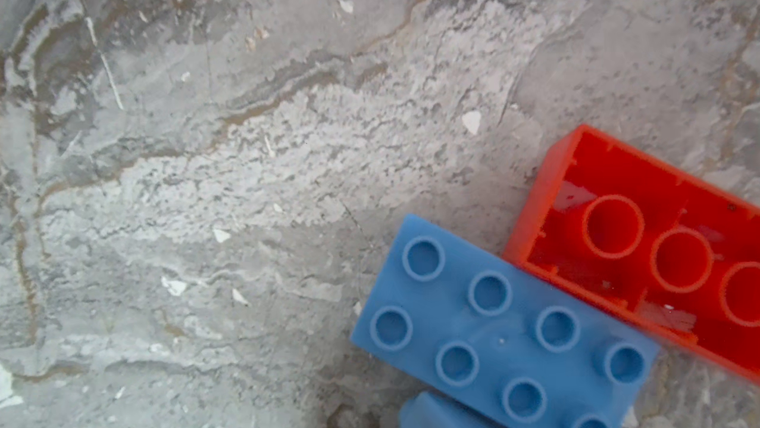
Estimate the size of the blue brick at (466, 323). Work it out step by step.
True span ≈ 6.2 cm
Edges: (378, 278), (629, 408)
Apparent span = √((629 - 378)² + (408 - 278)²) = 283 px
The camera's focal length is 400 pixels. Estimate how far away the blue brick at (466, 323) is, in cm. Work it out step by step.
Depth = focal length · true span / apparent span = 400 · 6.2 / 283 = 8.8 cm
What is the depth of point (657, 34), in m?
0.11
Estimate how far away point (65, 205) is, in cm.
11.7
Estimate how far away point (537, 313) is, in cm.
8.8
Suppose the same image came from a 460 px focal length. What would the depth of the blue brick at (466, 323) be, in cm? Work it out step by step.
Depth = focal length · true span / apparent span = 460 · 6.2 / 283 = 10.1 cm
